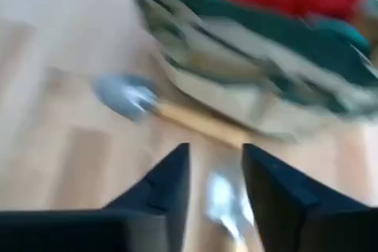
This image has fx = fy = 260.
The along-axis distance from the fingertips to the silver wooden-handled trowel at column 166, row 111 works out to 15.1 centimetres.
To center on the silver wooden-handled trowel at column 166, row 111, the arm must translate left.
